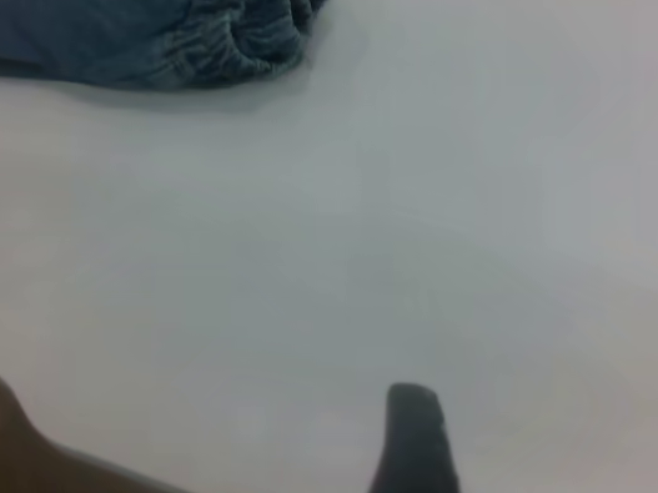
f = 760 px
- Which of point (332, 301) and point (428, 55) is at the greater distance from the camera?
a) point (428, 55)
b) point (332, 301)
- a)
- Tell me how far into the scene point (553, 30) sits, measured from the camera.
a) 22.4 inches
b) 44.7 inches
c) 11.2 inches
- a)
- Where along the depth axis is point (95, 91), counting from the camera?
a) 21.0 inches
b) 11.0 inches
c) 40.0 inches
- a)
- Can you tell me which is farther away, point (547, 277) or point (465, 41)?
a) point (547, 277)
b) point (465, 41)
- b)
